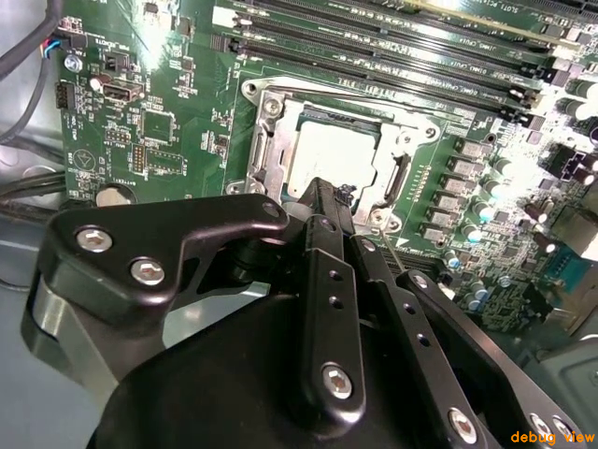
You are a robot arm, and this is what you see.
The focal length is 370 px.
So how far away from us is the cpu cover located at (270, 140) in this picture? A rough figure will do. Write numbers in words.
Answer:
one hundred eighty-nine millimetres
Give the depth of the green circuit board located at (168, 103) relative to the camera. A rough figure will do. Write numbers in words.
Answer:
one hundred eighty-eight millimetres
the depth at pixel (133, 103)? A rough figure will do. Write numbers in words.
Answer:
one hundred eighty-nine millimetres
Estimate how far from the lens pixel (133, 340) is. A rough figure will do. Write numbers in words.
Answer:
sixty-nine millimetres
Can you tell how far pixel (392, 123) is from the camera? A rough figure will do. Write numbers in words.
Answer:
one hundred eighty-four millimetres
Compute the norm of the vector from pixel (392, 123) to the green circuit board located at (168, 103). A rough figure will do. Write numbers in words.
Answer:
one hundred fourteen millimetres
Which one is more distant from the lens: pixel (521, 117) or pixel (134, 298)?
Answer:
pixel (521, 117)
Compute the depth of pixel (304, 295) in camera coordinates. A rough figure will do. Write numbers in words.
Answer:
eighty-six millimetres
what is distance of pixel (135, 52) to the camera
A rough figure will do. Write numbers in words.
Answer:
one hundred seventy-seven millimetres
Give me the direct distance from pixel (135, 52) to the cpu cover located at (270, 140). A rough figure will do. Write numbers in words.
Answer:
seventy-seven millimetres
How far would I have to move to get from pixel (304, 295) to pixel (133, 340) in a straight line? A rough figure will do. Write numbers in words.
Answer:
thirty-seven millimetres
